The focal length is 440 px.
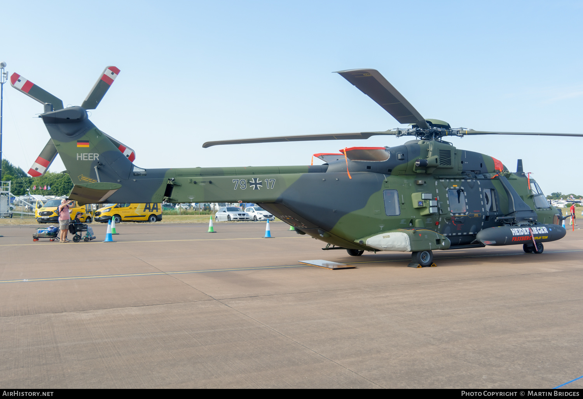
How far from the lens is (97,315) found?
6.45 metres

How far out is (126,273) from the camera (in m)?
10.3

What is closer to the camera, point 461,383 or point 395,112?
point 461,383

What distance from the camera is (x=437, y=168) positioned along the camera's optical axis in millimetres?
11938

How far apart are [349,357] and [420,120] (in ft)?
24.5

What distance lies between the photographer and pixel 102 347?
495cm

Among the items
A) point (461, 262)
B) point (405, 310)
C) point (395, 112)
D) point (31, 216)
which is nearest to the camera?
point (405, 310)

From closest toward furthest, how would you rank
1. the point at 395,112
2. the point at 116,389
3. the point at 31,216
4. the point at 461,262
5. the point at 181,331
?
the point at 116,389, the point at 181,331, the point at 395,112, the point at 461,262, the point at 31,216

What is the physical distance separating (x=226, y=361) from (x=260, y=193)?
629cm

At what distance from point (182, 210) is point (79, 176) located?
53454mm

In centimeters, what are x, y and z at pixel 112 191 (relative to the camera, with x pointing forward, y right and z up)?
(955, -387, 16)

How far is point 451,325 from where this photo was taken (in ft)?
19.1

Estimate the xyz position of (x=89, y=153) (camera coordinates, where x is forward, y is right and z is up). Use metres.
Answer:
(9.68, -4.42, 1.02)

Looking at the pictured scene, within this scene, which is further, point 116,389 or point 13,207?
point 13,207

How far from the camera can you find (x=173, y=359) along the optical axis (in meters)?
4.55

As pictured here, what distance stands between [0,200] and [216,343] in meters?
46.4

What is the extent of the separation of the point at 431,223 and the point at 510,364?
25.0 ft

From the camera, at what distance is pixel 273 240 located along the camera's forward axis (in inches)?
800

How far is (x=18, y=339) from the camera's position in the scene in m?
5.26

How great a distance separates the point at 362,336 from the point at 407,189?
7079mm

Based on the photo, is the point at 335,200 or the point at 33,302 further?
the point at 335,200

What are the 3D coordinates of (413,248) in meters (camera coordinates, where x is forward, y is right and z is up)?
(10.74, 2.97, -1.18)

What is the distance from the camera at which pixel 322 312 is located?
661cm
